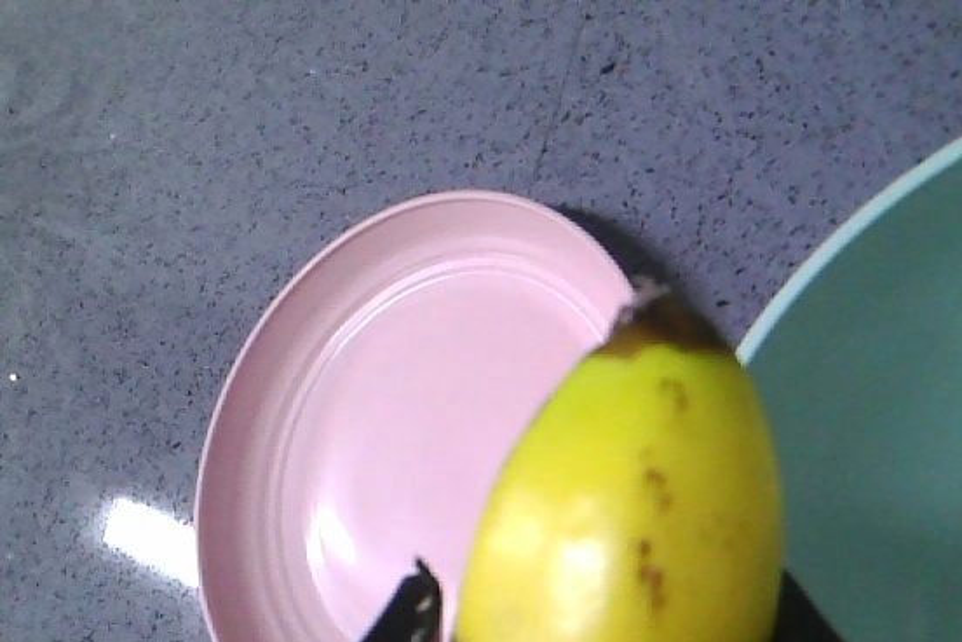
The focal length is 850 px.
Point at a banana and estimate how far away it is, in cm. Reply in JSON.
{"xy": [624, 571], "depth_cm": 8.3}
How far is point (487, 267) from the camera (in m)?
0.313
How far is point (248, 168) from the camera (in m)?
0.419
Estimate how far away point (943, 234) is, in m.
0.167
